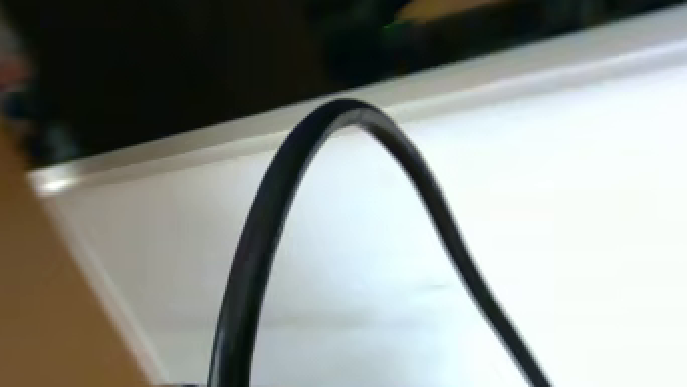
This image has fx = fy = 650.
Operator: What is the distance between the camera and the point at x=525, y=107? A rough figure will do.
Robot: Looks like 0.59 m.
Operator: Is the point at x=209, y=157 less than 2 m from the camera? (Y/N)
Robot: Y
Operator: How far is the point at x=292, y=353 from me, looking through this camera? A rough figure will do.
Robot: 0.84 m or so.
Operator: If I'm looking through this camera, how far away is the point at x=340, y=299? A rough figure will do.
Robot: The point at x=340, y=299 sits about 0.77 m away.
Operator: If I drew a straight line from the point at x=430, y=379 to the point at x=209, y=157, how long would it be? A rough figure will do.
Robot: They're about 0.36 m apart.
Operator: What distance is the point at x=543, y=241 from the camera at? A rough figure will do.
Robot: The point at x=543, y=241 sits about 0.65 m away.
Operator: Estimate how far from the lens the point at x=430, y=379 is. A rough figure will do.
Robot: Its depth is about 0.78 m.
